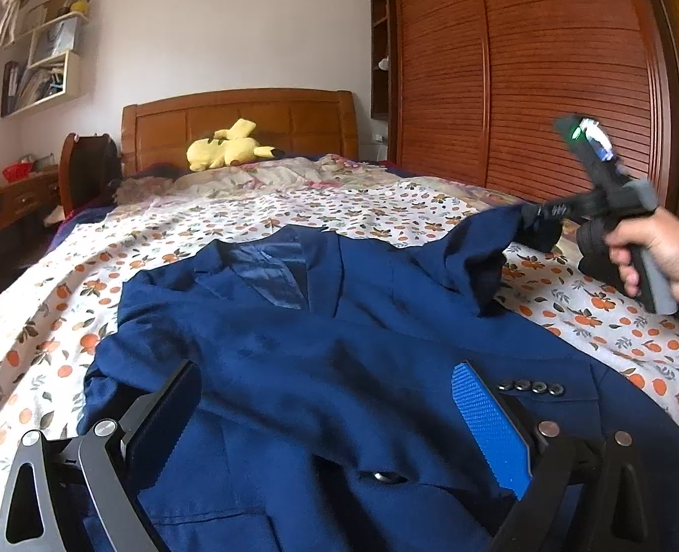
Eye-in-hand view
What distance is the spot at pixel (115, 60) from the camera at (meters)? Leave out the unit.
1.176
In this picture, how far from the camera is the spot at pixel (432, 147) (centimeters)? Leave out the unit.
137.8
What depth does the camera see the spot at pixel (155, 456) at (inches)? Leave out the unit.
2.6
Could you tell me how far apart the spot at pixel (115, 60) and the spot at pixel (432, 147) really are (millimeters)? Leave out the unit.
2016
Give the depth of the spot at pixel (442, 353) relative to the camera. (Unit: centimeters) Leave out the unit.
26.0
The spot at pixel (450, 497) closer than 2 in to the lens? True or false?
false
